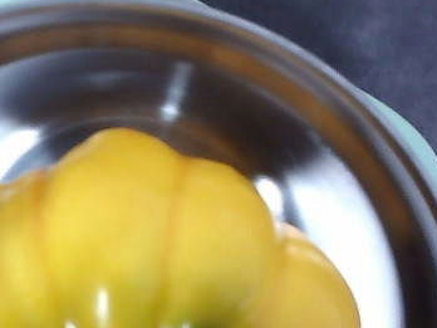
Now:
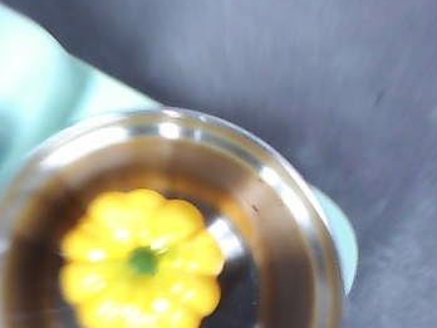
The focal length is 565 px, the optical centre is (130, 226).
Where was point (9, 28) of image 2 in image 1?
out of view
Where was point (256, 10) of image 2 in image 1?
out of view
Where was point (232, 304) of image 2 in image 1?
out of view
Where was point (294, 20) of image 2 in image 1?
out of view
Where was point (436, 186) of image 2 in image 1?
out of view
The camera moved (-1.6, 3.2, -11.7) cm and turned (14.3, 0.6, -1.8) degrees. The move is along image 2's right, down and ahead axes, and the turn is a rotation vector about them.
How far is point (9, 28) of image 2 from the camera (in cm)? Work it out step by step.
Same point in image 1: out of view, so can't triangulate
Depth ≈ 28.3 cm
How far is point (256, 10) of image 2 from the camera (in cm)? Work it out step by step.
Same point in image 1: out of view, so can't triangulate
Depth ≈ 36.9 cm
